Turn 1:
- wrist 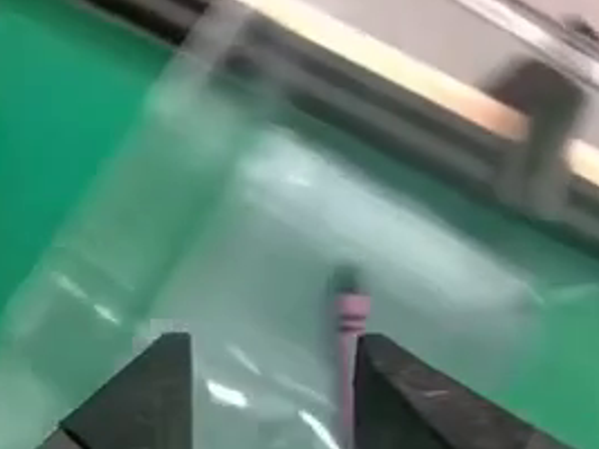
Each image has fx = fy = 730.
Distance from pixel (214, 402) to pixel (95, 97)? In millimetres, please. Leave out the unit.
124
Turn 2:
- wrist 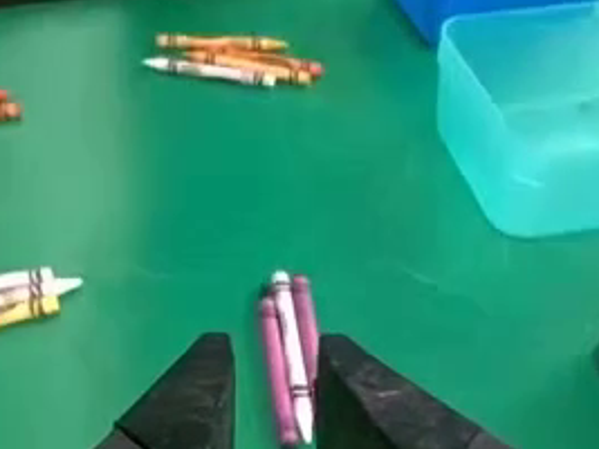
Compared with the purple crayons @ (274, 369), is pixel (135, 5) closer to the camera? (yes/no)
No.
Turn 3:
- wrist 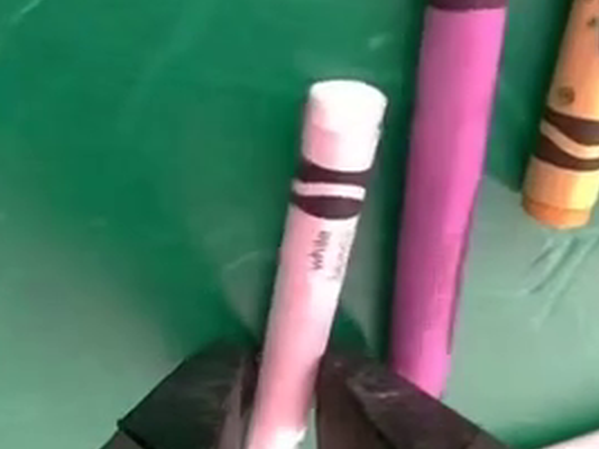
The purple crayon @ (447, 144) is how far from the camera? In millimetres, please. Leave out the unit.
91
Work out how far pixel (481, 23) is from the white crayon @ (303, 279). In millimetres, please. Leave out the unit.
38
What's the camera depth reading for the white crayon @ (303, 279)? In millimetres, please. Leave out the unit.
98
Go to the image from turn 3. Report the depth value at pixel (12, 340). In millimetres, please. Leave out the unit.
103
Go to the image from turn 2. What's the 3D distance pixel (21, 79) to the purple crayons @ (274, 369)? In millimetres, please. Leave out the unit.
294
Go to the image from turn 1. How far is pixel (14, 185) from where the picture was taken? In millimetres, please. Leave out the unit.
262
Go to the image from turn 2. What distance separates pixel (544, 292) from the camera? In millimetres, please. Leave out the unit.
383
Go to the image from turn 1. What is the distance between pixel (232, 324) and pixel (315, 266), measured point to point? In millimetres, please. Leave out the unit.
38
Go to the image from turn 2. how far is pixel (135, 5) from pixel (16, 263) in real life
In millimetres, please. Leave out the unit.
273
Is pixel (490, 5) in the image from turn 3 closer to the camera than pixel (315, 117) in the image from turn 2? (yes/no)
Yes.
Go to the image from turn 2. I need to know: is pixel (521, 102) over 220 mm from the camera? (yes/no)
Yes.
